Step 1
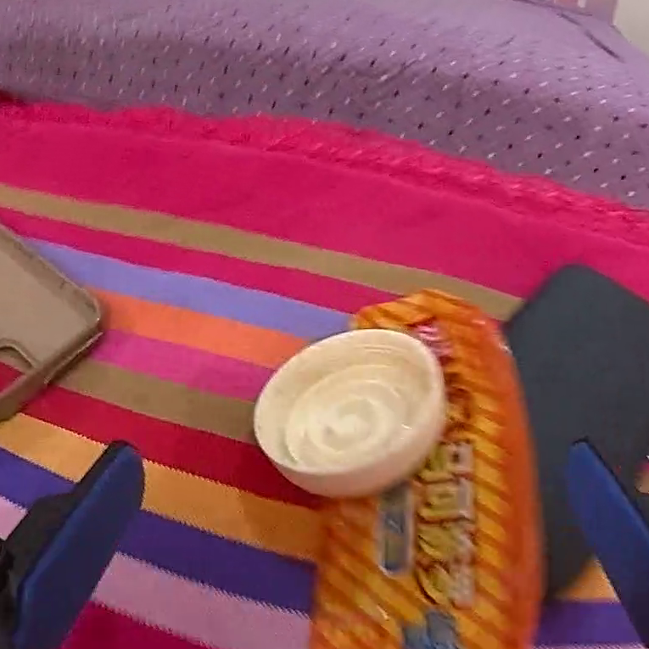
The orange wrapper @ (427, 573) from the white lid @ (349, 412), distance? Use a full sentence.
The real-world distance between the orange wrapper @ (427, 573) and the white lid @ (349, 412) is approximately 55 millimetres.
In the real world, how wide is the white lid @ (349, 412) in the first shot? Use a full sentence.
From the image, the width of the white lid @ (349, 412) in the first shot is estimated at 60 millimetres.
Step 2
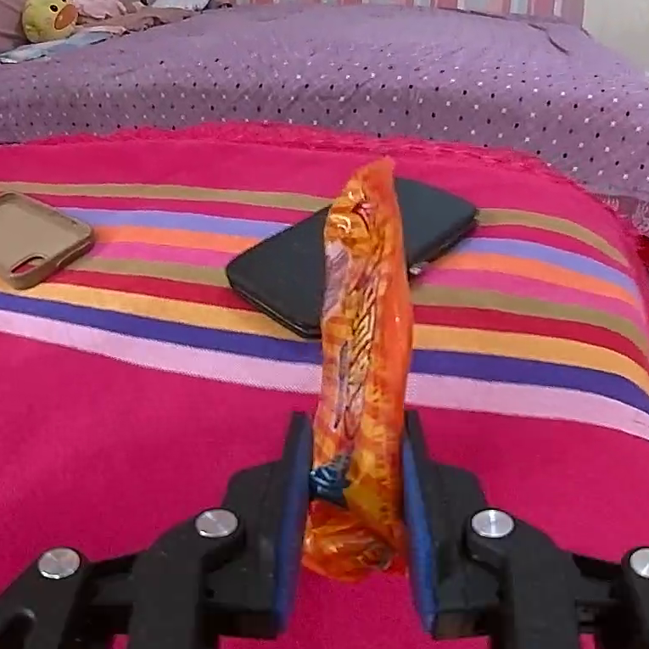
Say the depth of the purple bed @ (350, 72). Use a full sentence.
From the viewpoint of this photo, the purple bed @ (350, 72) is 960 millimetres away.
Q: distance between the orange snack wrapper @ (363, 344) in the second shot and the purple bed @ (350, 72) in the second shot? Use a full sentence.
In the real scene, the orange snack wrapper @ (363, 344) in the second shot and the purple bed @ (350, 72) in the second shot are separated by 939 millimetres, point to point.
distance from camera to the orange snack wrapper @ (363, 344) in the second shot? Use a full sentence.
Looking through the camera, the orange snack wrapper @ (363, 344) in the second shot is about 129 millimetres away.
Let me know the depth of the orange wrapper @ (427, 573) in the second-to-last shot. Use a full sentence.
The orange wrapper @ (427, 573) in the second-to-last shot lies at roughly 131 millimetres from the camera.
